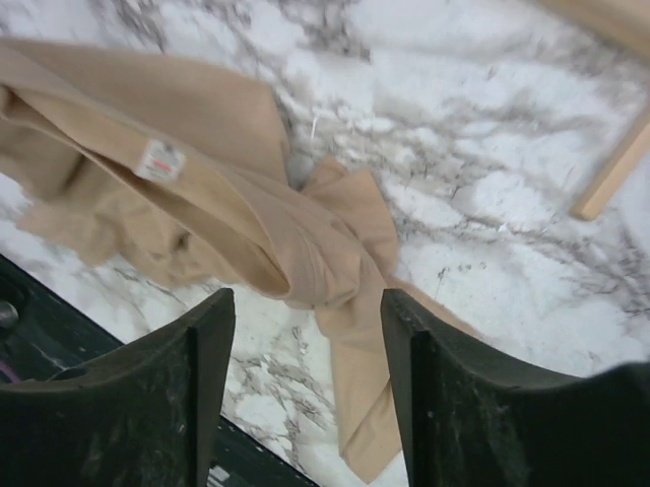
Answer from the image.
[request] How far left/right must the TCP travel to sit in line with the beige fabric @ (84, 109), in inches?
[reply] It's 5.3 in left.
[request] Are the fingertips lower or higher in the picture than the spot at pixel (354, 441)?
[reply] In the picture, the fingertips appear higher than the spot at pixel (354, 441).
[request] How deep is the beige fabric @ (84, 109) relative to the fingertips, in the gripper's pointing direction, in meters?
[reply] Around 0.131 m forward.
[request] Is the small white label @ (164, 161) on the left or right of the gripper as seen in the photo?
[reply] For the small white label @ (164, 161), it's left.
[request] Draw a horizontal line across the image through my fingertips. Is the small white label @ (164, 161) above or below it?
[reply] In the image, the small white label @ (164, 161) is above the fingertips.
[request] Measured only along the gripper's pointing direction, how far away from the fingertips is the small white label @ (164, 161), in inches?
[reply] Looks like 5.2 in.
